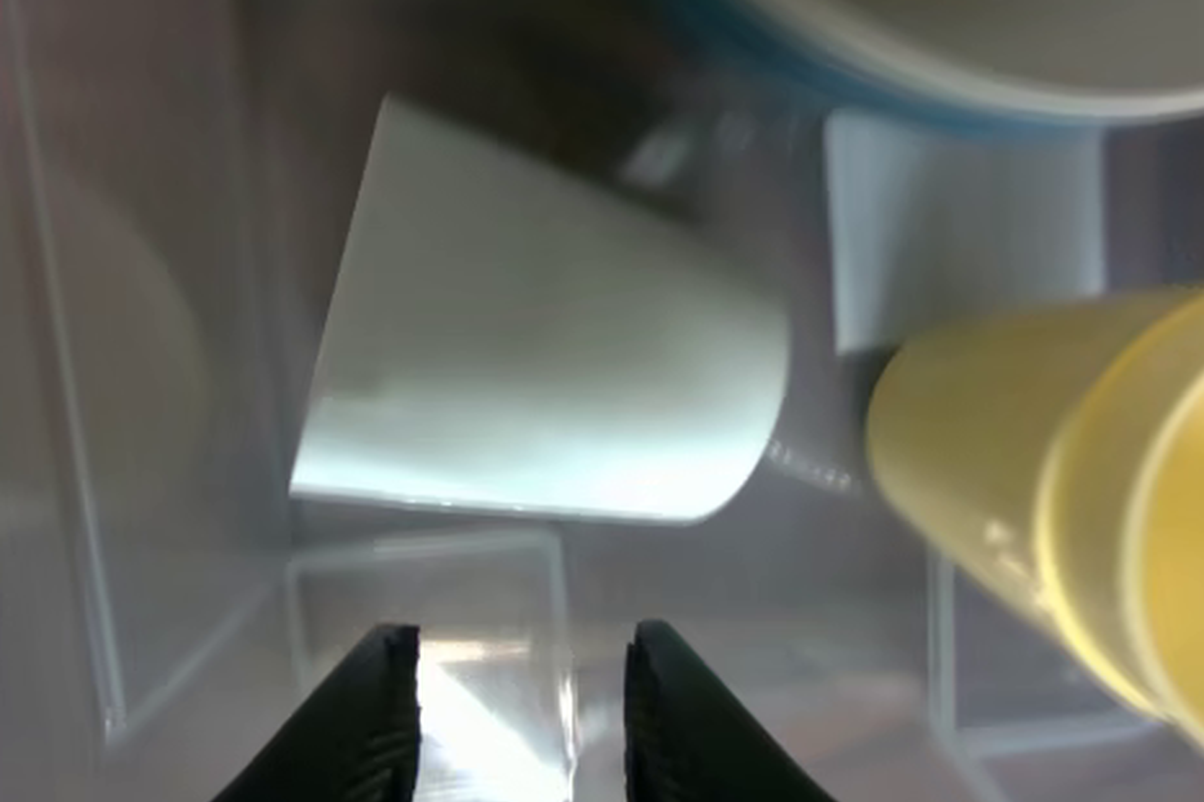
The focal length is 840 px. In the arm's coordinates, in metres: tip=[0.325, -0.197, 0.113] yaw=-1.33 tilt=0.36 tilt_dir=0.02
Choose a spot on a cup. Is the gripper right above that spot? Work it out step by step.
Cup: pixel (1097, 431)
Going straight down, the gripper lands at: (464, 450)
Error right in the picture ≈ 0.094 m
Error up in the picture ≈ 0.022 m
Picture right, in the arm's axes = (cos(yaw), sin(yaw)) = (cos(-1.33), sin(-1.33)) = (0.238, -0.971)
Picture up, in the arm's axes = (-sin(yaw), cos(yaw)) = (0.971, 0.238)
Move = error right × picture right + error up × picture up = 0.094 × (0.238, -0.971) + 0.022 × (0.971, 0.238) = (0.044, -0.086) m
New position = tip + move = (0.325, -0.197) + (0.044, -0.086) = (0.369, -0.283) m
Distance to move = √(0.044² + (-0.086)²) = 0.097 m
Lined up (within 0.02 m)? 0.097 ≥ 0.02, so no
